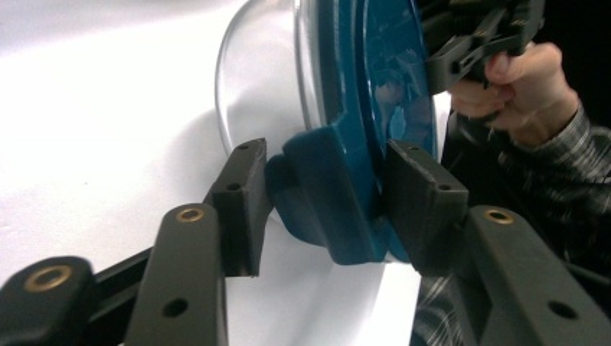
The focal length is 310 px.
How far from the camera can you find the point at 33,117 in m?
0.119

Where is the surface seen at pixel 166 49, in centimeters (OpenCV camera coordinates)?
(-8.1, -7.2, 18.1)

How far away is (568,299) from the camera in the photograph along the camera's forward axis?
1.89 inches

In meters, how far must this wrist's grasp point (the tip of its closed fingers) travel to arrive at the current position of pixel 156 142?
0.090

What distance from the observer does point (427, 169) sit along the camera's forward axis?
0.270 ft

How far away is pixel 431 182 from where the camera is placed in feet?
0.247

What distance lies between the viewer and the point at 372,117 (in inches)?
4.00

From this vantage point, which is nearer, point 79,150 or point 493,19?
point 79,150

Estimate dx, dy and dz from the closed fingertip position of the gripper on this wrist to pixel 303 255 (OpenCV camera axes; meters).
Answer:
(-0.011, 0.043, 0.059)

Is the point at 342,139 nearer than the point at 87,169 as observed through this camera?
Yes

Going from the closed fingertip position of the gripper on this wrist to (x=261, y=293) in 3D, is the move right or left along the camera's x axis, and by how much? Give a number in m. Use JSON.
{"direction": "left", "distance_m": 0.030}

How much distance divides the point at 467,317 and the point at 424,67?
0.149 metres

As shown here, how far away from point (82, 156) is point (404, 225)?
124 mm

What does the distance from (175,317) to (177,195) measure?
0.103 metres

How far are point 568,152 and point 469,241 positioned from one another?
1.047ft

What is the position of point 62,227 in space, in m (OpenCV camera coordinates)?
(-0.085, 0.019, 0.108)

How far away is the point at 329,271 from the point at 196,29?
0.581 ft

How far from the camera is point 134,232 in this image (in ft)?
0.400

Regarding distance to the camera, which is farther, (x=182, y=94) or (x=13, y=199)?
(x=182, y=94)

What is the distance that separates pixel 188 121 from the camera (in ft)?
0.543

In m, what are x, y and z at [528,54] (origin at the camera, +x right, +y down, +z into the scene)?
(0.164, -0.088, 0.229)

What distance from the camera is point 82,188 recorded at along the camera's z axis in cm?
11.8

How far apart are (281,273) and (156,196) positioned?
0.227ft

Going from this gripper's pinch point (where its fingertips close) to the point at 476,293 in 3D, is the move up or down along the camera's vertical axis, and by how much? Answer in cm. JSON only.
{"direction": "down", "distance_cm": 2.4}

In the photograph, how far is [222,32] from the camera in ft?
0.738

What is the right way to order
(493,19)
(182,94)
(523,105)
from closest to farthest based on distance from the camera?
(182,94) → (493,19) → (523,105)

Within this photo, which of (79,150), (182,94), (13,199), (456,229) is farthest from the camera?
(182,94)
